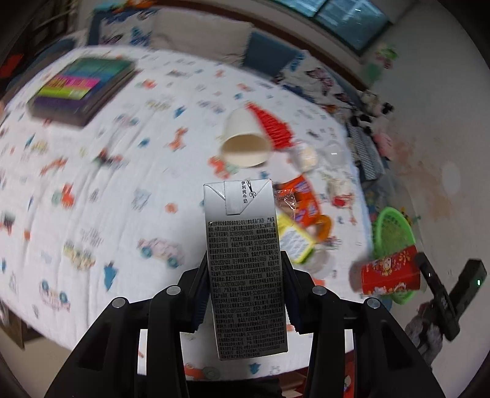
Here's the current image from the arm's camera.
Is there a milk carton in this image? yes
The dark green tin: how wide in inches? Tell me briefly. I'd need a view that shows the dark green tin, and this one doesn't.
